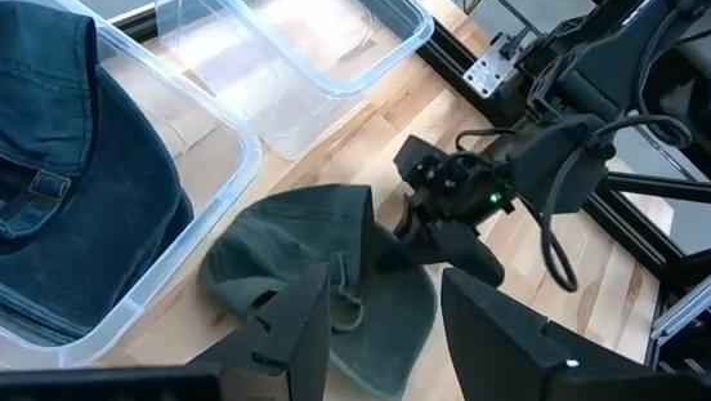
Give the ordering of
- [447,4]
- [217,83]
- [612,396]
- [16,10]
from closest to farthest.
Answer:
1. [612,396]
2. [16,10]
3. [217,83]
4. [447,4]

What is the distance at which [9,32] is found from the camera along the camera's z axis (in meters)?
0.27

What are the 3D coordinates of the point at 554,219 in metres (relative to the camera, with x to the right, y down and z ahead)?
(0.290, 0.028, 0.607)

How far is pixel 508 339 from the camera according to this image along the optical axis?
0.07 meters

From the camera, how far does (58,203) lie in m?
0.28

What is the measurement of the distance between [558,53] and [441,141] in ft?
0.58

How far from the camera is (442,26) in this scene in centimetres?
67.8

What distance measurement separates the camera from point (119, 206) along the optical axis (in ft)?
1.04

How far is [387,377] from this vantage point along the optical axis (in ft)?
1.28

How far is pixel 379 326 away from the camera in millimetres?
410

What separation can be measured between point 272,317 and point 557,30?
0.58m

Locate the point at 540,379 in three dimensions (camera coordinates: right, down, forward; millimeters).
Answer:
(27, 26, 61)

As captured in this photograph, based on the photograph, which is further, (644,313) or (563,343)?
(644,313)

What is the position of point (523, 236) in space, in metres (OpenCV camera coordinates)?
(0.228, 0.049, 0.565)

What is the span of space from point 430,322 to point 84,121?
35.3 cm

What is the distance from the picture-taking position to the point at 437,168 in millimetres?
362

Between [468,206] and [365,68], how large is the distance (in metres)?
0.31

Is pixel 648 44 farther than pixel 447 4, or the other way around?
pixel 447 4

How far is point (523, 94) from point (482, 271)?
370mm

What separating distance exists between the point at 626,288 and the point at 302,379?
2.221ft

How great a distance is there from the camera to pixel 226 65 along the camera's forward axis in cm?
42.2

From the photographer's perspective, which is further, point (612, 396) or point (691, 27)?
point (691, 27)

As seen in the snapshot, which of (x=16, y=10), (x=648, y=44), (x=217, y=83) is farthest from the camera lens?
(x=217, y=83)
